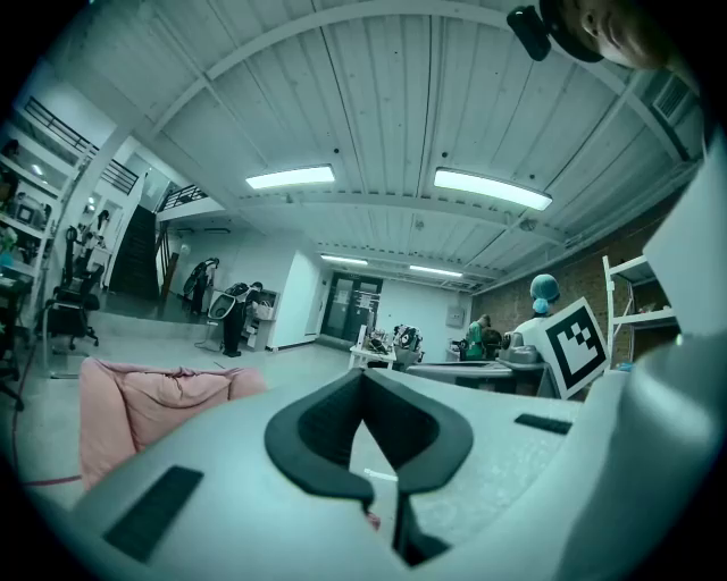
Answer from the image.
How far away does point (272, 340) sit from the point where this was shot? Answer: 3.35 m
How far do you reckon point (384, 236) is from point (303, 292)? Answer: 2.42 m
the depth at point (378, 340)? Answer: 2.14 m
